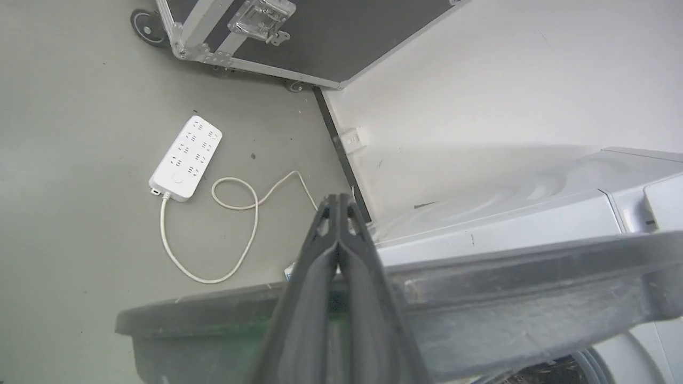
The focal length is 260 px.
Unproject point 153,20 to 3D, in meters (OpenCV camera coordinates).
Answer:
(-0.556, -0.497, 0.746)

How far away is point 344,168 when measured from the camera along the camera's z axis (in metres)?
1.26

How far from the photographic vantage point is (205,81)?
0.84m

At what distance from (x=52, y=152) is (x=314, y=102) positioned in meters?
0.98

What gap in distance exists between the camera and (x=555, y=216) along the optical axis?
443mm

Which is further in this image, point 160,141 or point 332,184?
point 332,184

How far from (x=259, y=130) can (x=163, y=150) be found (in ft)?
1.13

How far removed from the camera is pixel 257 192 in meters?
0.83

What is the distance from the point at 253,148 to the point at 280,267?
0.40m

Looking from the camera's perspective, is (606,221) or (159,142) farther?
(159,142)

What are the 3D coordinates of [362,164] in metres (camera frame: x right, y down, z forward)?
(0.105, -0.104, 1.253)

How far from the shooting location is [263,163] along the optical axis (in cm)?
89.4

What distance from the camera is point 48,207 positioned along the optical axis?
0.45 meters

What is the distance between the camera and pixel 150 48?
727 mm

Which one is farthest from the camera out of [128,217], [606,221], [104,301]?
[128,217]

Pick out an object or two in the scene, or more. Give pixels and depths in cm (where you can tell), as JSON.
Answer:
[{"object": "looping cord", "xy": [214, 280]}, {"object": "black case", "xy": [330, 38]}, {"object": "white power strip", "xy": [186, 158], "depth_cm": 66.8}]

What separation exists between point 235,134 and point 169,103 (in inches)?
7.87

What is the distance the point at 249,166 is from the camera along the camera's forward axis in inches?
33.12
